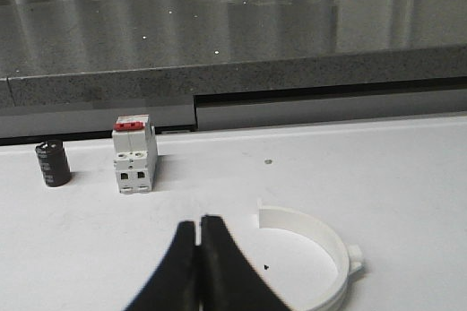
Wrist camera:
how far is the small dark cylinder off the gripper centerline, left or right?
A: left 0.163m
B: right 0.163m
A
